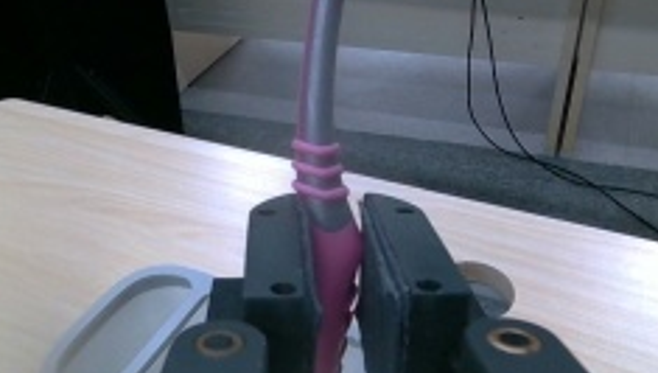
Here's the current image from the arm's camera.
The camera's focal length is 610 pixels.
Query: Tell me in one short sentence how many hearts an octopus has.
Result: An octopus has three hearts.
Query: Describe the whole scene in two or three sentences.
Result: A dark gripper's jaws are positioned on either side of a slim pink and grey handle with raised pink rings. Below is a light wood-grain table with a grey-rimmed object on the left. Behind the table are a grey floor, pale panels and some thin black cables.
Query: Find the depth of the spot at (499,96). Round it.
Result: 5 feet.
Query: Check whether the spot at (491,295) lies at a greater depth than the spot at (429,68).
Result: No.
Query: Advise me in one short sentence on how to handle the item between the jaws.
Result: Grip it gently but firmly by its thicker pink section so it doesn't slip or twist.
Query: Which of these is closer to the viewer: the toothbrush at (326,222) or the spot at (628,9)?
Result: The toothbrush at (326,222).
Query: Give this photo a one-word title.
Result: Grasp
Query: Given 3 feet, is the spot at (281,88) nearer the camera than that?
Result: No.
